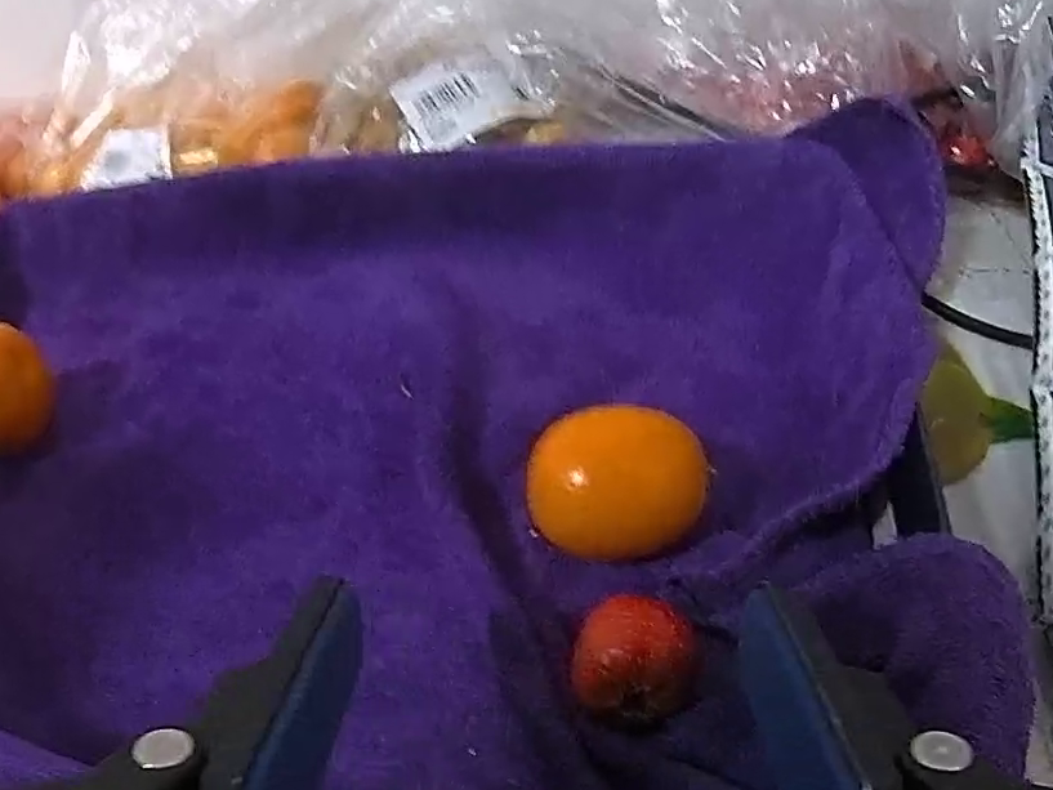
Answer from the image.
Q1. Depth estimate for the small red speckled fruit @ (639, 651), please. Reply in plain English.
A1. The distance from the camera to the small red speckled fruit @ (639, 651) is 5.0 in.

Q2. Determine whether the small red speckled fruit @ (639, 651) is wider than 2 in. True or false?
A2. False

